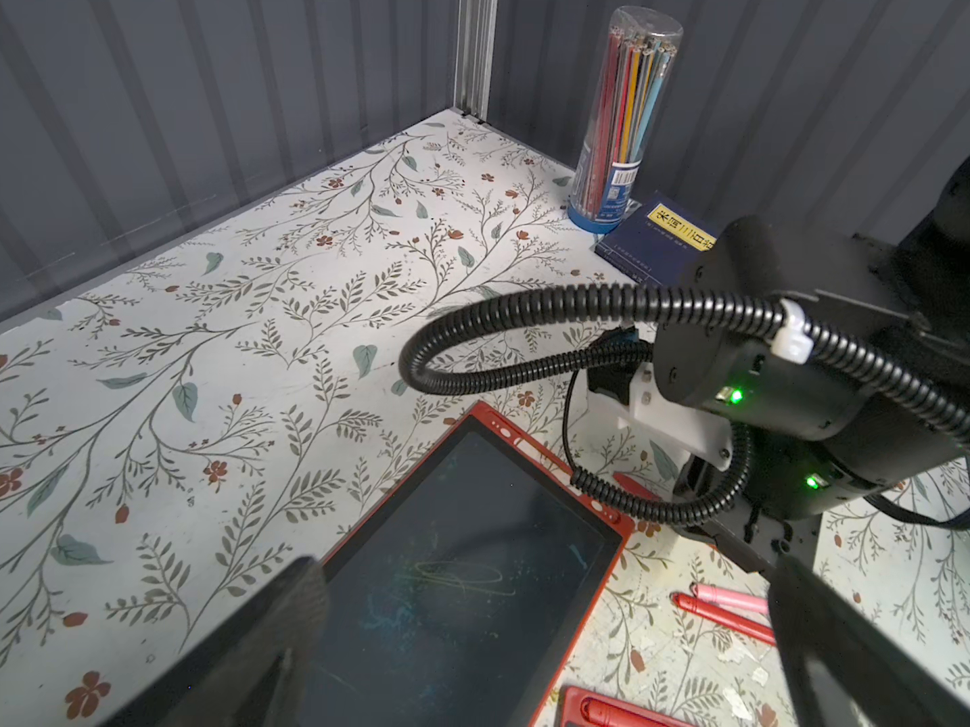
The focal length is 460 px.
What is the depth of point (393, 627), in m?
0.254
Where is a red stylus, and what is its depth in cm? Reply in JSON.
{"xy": [686, 601], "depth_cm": 29.3}
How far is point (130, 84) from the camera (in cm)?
34.7
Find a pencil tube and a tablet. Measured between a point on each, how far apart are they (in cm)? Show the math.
Pencil tube: pixel (645, 35), depth ≈ 40.7 cm
Tablet: pixel (473, 567), depth ≈ 28.2 cm
Offset in the image plane ≈ 40.5 cm
Depth offset = 40.7 − 28.2 = 12.5 cm
Straight-line distance = √(offset in the image plane² + depth offset²) = √(40.5² + 12.5²) = 42.4 cm
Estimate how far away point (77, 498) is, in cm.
26.5
